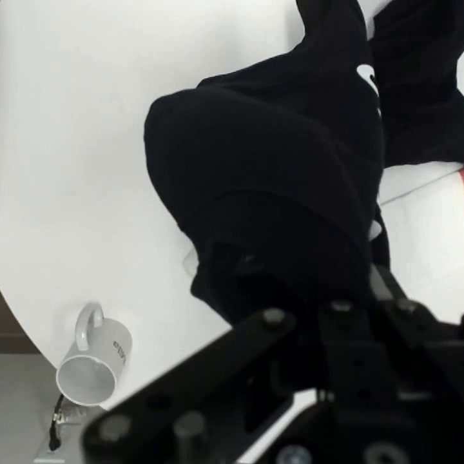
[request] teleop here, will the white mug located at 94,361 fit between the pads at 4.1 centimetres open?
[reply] No
